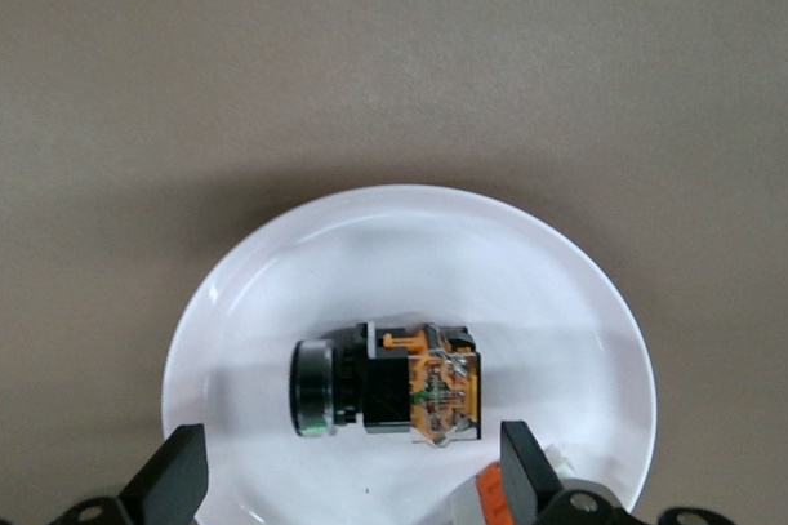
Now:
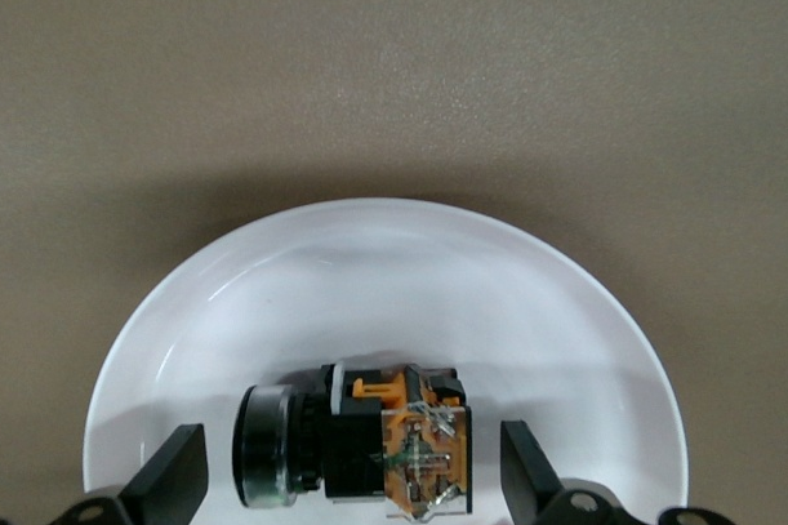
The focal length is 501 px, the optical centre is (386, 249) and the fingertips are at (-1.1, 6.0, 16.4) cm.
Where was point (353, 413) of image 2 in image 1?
[386, 358]
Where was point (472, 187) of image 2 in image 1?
[480, 176]
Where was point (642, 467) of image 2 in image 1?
[620, 411]
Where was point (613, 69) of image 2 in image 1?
[597, 77]
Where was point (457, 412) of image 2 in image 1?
[469, 356]
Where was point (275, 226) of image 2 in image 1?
[316, 209]
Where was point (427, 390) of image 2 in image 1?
[444, 342]
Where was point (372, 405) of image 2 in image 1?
[400, 352]
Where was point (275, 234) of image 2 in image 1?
[316, 216]
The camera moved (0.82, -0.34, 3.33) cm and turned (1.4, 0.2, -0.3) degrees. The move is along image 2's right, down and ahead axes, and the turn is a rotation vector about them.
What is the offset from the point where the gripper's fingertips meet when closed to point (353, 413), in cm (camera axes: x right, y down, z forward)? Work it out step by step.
Same point in image 1: (386, 358)
Lens distortion: small
Corrected for the turn = (386, 358) rotated by (-1.4, -0.2, 0.3) degrees = (384, 371)
Disparity in y = 371 − 413 = -42 px
Pixels from centre = 371 − 249 = 122 px
Depth = (focal length × move down − pixels from centre × move ahead) / disparity = (501 × (-0.34) − 122 × 3.33) / (-42) = (-170.34 − 406.26) / (-42) = -576.6 / (-42) = 13.7 cm
Right of the camera = (x − centre x) × depth / focal length = (353 − 386) × 13.7 / 501 = -0.9 cm
Down from the camera = (y − centre y) × depth / focal length = (413 − 249) × 13.7 / 501 = 4.5 cm
From the fingertips = (right, down, depth) − fingertips = (-0.9, 4.5, 13.7) − (-1.1, 6.0, 16.4) = (0.2, -1.5, -2.7) cm
Between the fingers? maybe
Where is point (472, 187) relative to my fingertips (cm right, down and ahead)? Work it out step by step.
Same point in image 1: (480, 176)
Lens distortion: small
Corrected for the turn = (480, 176) rotated by (-1.4, -0.2, 0.3) degrees = (478, 189)
Disparity in x = 478 − 472 = 6 px, too small to triangulate
Depth by eye ≈ 15.7 cm
Right of the camera = (x − centre x) × depth / focal length = (472 − 386) × 15.7 / 501 = 2.7 cm
Down from the camera = (y − centre y) × depth / focal length = (187 − 249) × 15.7 / 501 = -1.9 cm
From the fingertips = (right, down, depth) − fingertips = (2.7, -1.9, 15.7) − (-1.1, 6.0, 16.4) = (3.8, -7.9, -0.7) cm
Between the fingers? no
